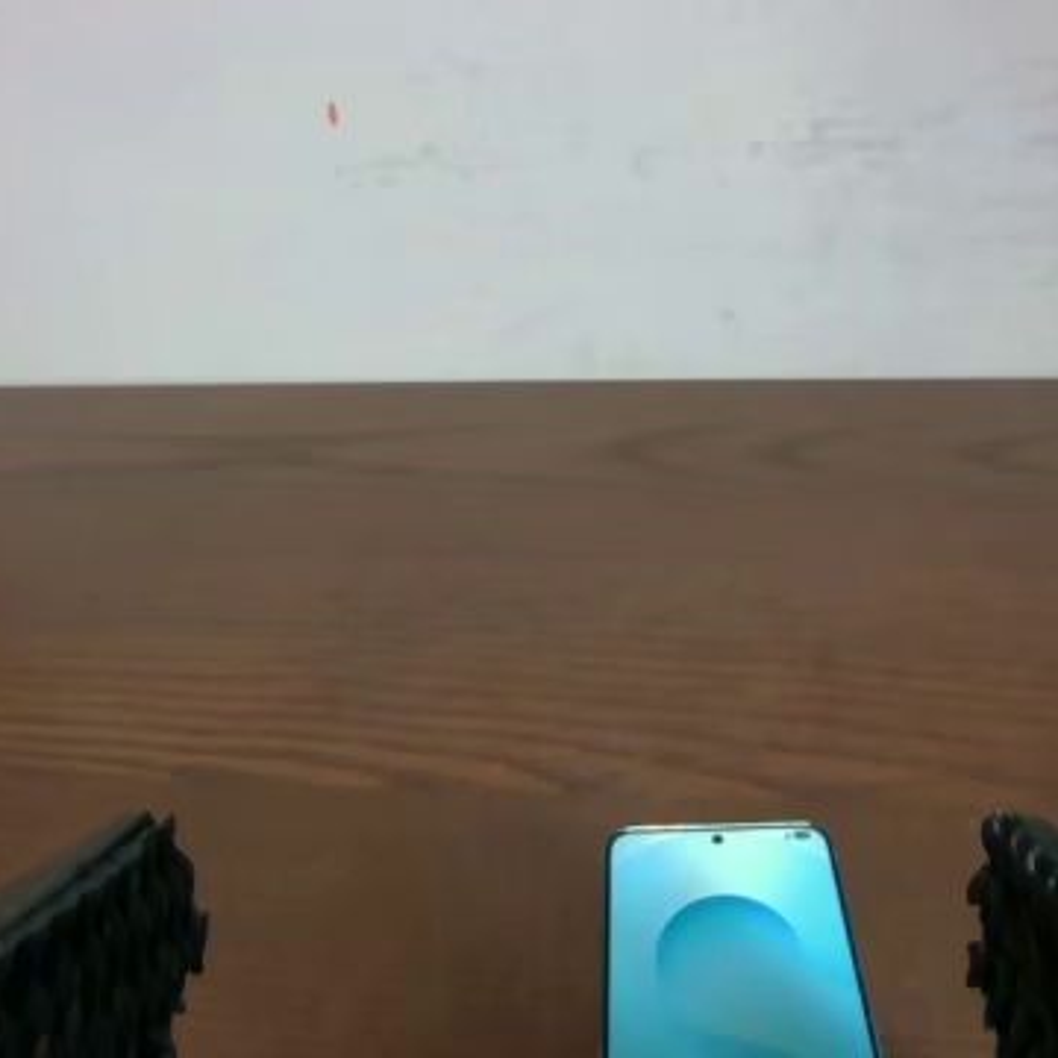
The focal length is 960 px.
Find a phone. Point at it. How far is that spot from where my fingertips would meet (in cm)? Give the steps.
Where the fingertips would meet: at (591, 867), depth ≈ 9.5 cm
Phone: at (733, 971), depth ≈ 25.6 cm
Forward = object depth − fingertip depth = 25.6 − 9.5 = 16.1 cm
Right of the fingertips ≈ 3.6 cm
Down from the fingertips ≈ 8.5 cm
Total distance = √(forward² + right² + down²) = √(16.1² + 3.6² + 8.5²) = 18.6 cm
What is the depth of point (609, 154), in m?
0.55
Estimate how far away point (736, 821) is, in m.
0.31
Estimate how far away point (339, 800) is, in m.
0.33
